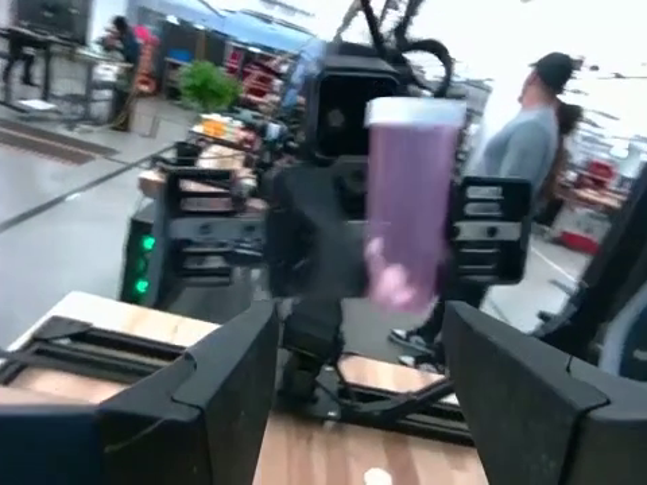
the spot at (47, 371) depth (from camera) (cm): 54
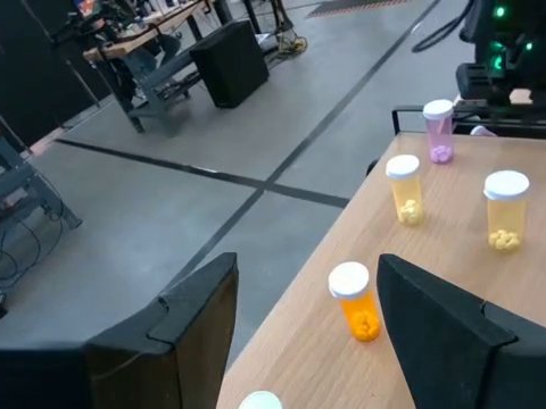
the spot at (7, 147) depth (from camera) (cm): 238
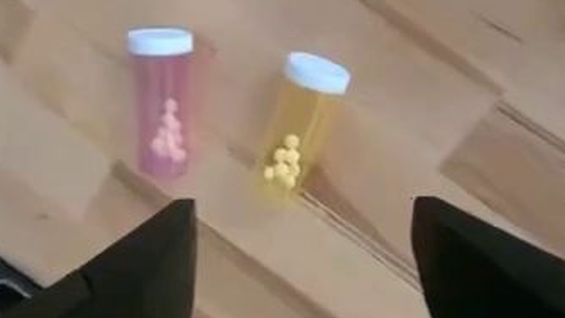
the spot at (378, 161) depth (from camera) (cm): 24
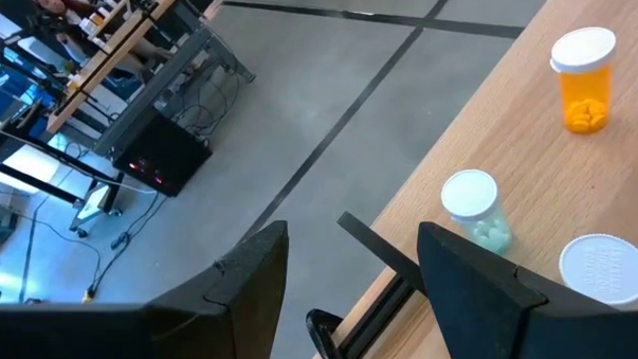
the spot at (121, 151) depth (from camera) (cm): 232
